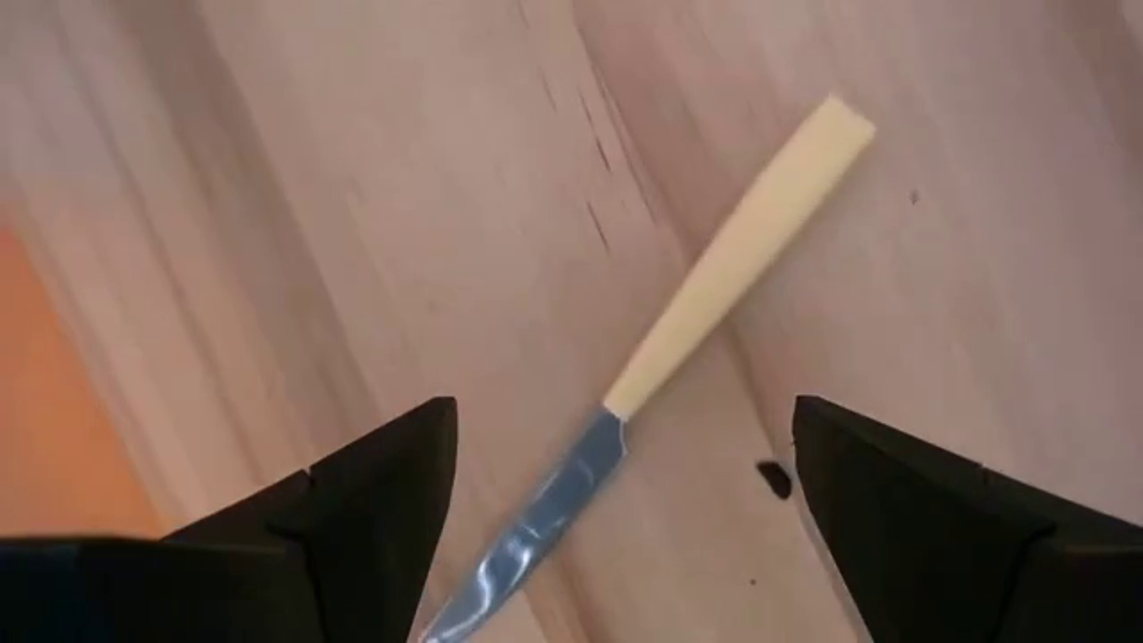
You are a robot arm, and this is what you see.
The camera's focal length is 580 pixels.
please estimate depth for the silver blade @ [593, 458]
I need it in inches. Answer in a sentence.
Seen from the camera, the silver blade @ [593, 458] lies at a depth of 7 inches.
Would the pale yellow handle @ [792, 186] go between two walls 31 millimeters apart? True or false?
True
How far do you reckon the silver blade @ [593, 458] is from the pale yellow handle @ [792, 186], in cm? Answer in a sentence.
Taking depth into account, the silver blade @ [593, 458] and the pale yellow handle @ [792, 186] are 10 centimeters apart.
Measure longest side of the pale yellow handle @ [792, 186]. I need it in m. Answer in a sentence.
The estimate for the length of the pale yellow handle @ [792, 186] is 0.11 meters.
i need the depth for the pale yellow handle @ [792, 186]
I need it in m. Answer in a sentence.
Along the camera's viewing axis, the pale yellow handle @ [792, 186] is 0.17 meters out.
